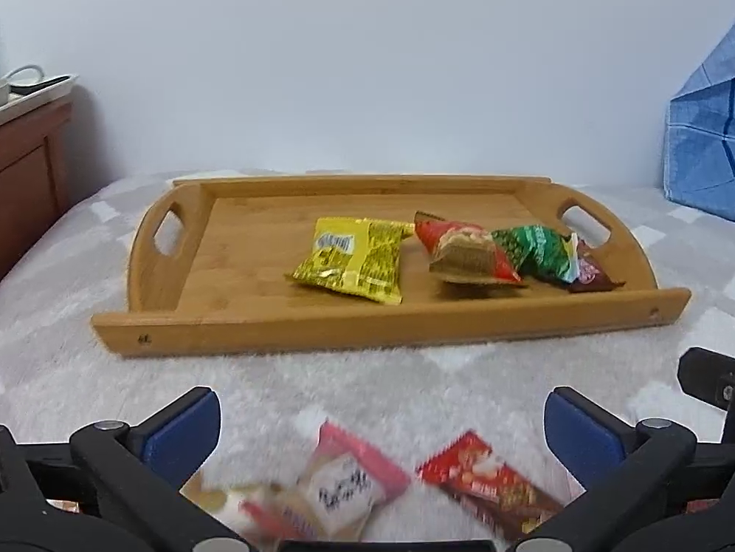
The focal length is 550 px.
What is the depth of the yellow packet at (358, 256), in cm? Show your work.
Actual size ≈ 6.2 cm
Endpoints: (311, 249), (399, 263)
Size in pixels = √((399 - 311)² + (263 - 249)²) = 89 px
Distance = focal length × actual size / size in pixels = 550 × 6.2 / 89 = 38.3 cm
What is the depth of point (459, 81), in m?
0.668
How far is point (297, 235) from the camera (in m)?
0.439
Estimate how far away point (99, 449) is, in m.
0.083
